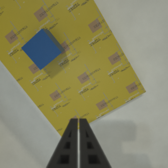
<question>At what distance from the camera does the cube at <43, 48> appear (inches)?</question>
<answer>7 in from the camera.</answer>
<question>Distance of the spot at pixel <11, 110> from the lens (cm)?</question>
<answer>The depth is 28 cm.</answer>
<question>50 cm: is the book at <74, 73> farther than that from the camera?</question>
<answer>No.</answer>
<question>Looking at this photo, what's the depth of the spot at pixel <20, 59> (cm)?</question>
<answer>22 cm, roughly.</answer>
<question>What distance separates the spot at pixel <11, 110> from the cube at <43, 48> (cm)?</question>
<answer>Roughly 16 cm.</answer>
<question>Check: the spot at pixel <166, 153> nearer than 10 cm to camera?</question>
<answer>No.</answer>
